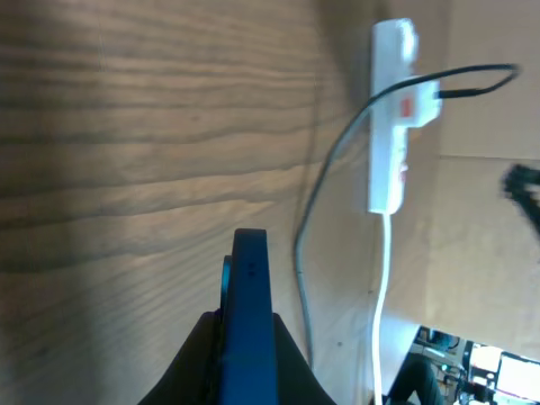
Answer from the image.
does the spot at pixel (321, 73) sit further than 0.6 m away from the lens No.
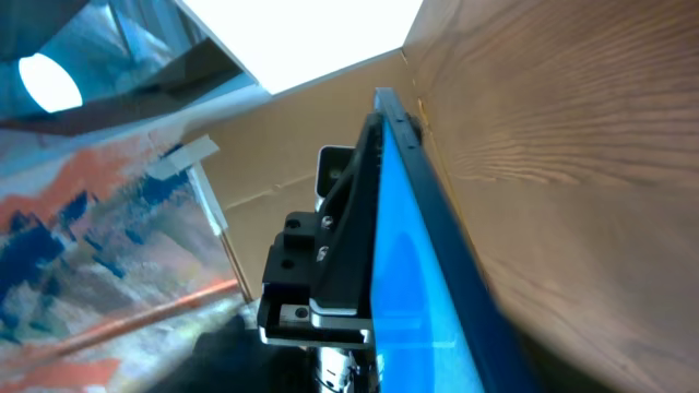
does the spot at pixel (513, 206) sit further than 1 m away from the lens No.
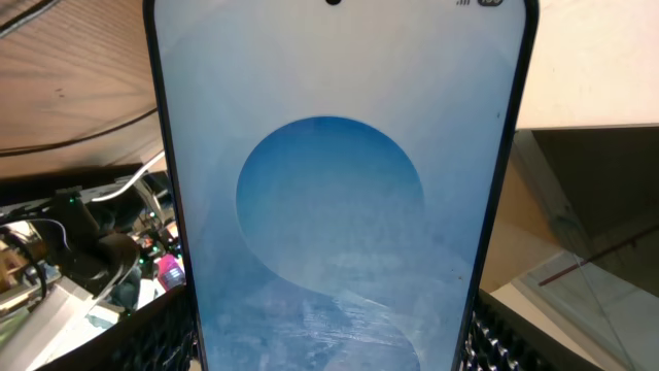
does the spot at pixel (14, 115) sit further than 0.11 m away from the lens Yes.
